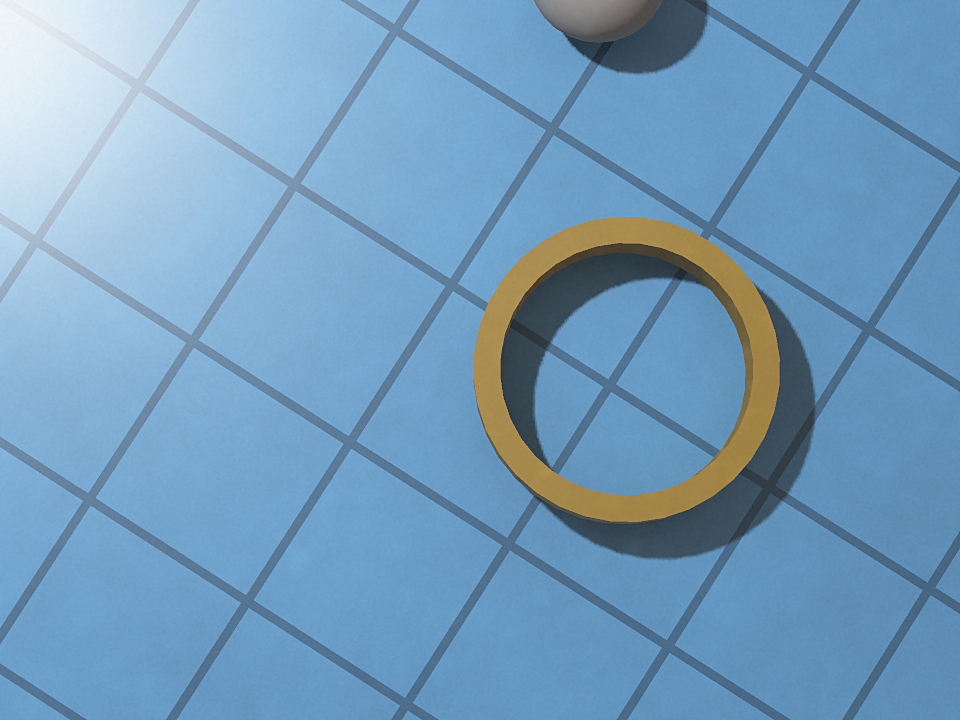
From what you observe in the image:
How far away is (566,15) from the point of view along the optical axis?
2.689 feet

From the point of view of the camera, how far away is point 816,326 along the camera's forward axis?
33.21 inches

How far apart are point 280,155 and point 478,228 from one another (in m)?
0.066

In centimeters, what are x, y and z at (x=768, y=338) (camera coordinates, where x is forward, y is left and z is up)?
(81.9, -8.7, 0.6)

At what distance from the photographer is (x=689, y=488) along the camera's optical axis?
0.815m

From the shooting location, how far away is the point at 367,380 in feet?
2.763

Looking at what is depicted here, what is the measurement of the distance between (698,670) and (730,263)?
0.125m

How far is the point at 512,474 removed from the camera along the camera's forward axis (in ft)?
2.745

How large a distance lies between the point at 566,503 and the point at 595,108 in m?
0.126

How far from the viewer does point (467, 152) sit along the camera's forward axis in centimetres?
84.8

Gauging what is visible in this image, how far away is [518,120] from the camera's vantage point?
0.849 meters

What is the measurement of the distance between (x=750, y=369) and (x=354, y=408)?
0.401ft

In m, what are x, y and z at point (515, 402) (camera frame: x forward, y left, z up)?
(0.842, -0.011, -0.013)

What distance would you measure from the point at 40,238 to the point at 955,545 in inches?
11.73

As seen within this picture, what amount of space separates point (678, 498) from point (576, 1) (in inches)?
5.97

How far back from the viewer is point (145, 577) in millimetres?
837

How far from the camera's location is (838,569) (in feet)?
2.746

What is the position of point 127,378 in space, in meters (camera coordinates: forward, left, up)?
(0.842, 0.109, -0.006)
